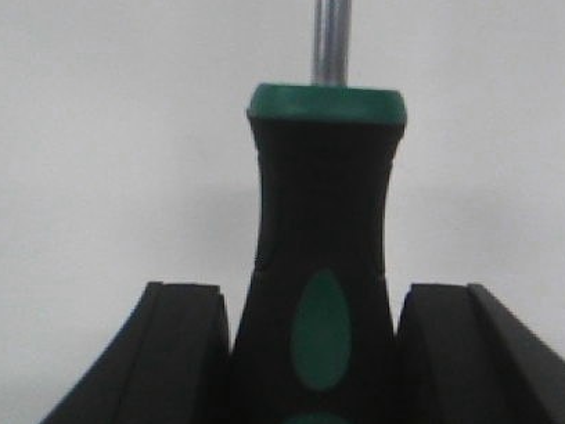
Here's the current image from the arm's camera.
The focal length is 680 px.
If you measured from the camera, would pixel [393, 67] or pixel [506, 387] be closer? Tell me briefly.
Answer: The closer one is pixel [506, 387].
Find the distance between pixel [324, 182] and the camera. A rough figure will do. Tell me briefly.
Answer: That's 100 millimeters.
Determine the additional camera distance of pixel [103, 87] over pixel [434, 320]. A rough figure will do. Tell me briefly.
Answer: Approximately 87 millimeters.
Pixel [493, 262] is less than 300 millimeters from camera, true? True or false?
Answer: True.
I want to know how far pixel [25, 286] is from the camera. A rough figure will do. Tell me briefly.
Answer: Close to 201 millimeters.
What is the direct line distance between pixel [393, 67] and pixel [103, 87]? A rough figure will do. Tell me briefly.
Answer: They're about 83 millimeters apart.
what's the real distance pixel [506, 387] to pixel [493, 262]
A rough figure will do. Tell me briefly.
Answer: My estimate is 110 millimeters.
